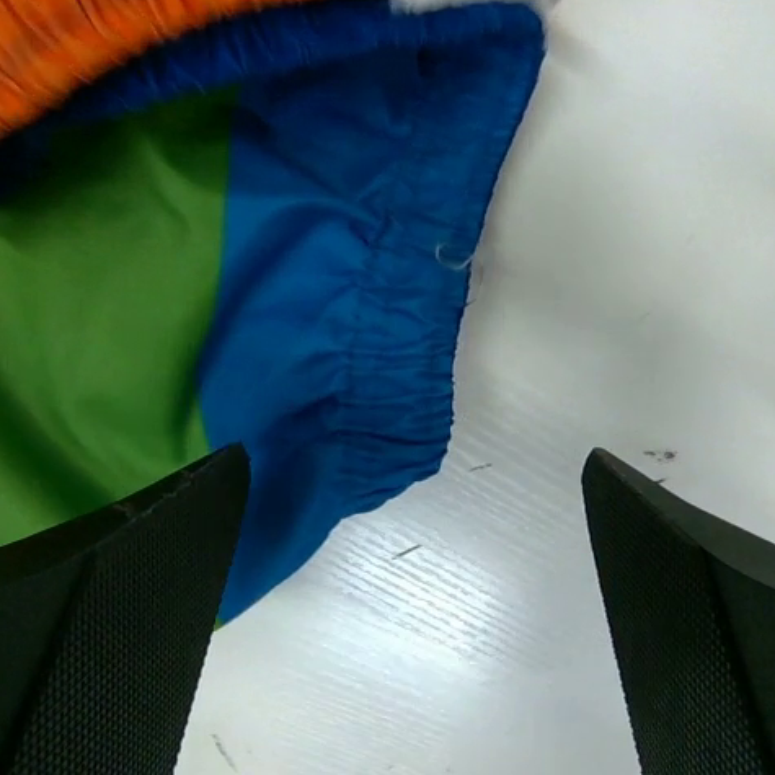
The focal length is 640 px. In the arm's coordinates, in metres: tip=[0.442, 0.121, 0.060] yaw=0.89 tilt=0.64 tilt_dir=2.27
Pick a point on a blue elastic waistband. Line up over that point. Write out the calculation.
Blue elastic waistband: pixel (377, 351)
Where the gripper would land: (402, 413)
Error right in the image ≈ -0.006 m
Error up in the image ≈ 0.018 m
Image right, in the arm's axes = (cos(yaw), sin(yaw)) = (cos(0.89), sin(0.89)) = (0.629, 0.777)
Image up, in the arm's axes = (-sin(yaw), cos(yaw)) = (-0.777, 0.629)
Move = error right × image right + error up × image up = -0.006 × (0.629, 0.777) + 0.018 × (-0.777, 0.629) = (-0.018, 0.007) m
Goal = tip + move = (0.442, 0.121) + (-0.018, 0.007) = (0.424, 0.128) m
Distance to move = √((-0.018)² + 0.007²) = 0.019 m
Lined up to begin with (within 0.02 m)? 0.019 < 0.02, so yes
